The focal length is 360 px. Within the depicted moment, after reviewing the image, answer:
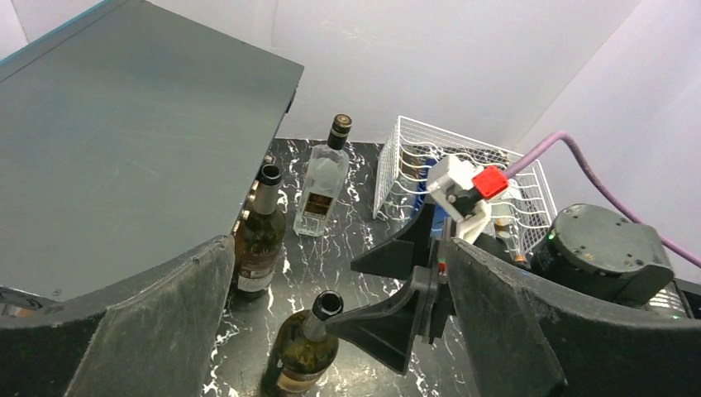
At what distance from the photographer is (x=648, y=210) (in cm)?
76.0

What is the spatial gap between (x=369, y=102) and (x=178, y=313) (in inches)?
32.90

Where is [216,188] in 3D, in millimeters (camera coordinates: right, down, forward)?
(-133, -14, 371)

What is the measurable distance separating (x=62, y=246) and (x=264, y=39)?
55.0 cm

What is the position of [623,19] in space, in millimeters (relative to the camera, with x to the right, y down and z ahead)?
(655, -428, 827)

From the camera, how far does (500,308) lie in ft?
0.326

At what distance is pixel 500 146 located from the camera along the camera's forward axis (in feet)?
3.694

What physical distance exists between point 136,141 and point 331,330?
277mm

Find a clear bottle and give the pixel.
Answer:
[321,186]

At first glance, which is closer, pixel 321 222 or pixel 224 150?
pixel 224 150

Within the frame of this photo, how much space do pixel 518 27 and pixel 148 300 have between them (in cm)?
94.6

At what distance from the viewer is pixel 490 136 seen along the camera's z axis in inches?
42.37

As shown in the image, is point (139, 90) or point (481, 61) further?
point (481, 61)

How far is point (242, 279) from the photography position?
1.838 ft

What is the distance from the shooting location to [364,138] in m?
0.964

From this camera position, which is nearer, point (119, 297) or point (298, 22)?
point (119, 297)

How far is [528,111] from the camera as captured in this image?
40.14 inches

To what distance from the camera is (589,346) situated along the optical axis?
0.064 metres
